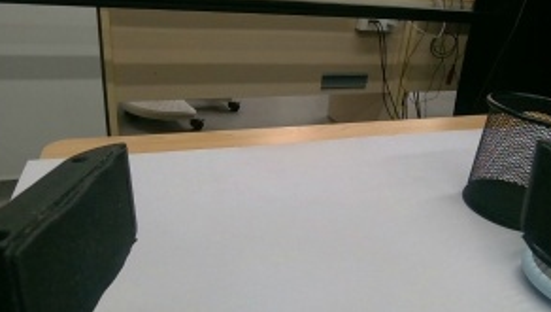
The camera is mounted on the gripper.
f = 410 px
**Question:** What is the direct line distance between the point at <514, 0> and the point at <182, 229>, in meters?
**Answer:** ~1.508 metres

**Question:** Give me the range from the camera to the point at <283, 157>. [meters]
**Answer:** ~0.437 metres

**Question:** Where along the depth axis is the point at <514, 0>, counting from the camera, in meters?
**Answer:** ~1.366 metres

**Question:** Is the point at <10, 123> or is the point at <182, 229> the farther one from the camera?
**Answer:** The point at <10, 123>

